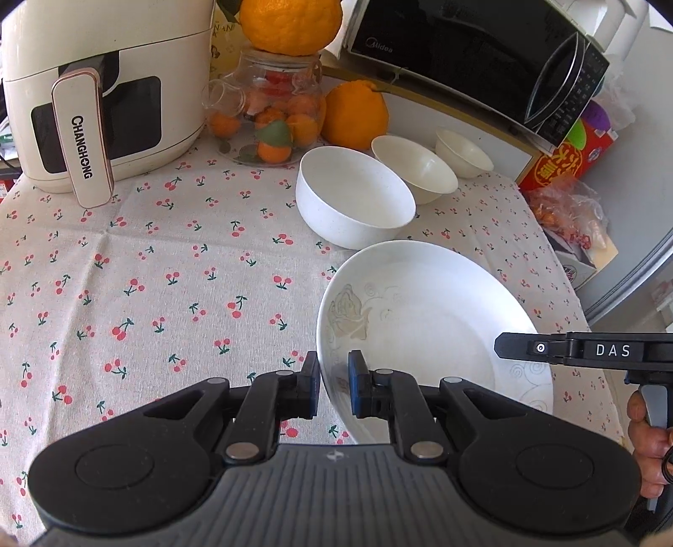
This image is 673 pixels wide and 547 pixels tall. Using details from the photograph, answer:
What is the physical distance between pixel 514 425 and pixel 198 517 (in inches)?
2.82

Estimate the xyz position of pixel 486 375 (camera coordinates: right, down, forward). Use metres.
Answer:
(0.106, 0.063, 0.192)

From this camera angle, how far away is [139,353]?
0.174m

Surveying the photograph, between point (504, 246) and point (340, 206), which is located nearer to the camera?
point (340, 206)

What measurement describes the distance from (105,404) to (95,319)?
6.3 centimetres

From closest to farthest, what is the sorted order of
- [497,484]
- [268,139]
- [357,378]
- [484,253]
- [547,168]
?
[497,484] < [357,378] < [268,139] < [484,253] < [547,168]

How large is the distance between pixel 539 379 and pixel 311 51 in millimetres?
328

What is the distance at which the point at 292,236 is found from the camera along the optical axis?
0.271m

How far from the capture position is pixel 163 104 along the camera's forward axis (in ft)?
0.713

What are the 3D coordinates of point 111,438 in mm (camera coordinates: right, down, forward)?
(-52, 36, 52)

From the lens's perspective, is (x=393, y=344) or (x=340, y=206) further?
(x=340, y=206)

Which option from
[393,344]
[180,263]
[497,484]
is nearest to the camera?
[497,484]

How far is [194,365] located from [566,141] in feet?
2.938

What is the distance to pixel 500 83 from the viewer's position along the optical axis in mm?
376

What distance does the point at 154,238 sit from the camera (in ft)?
0.746

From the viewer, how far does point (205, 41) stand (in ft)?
0.687

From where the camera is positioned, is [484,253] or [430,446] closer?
[430,446]

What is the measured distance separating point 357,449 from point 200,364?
15.6 cm

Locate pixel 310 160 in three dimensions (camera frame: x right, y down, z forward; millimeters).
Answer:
(-21, -113, 265)

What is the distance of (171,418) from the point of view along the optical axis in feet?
0.238

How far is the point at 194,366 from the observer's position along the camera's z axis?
183 millimetres

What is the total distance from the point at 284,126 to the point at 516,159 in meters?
0.515

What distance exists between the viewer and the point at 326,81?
41.9 cm
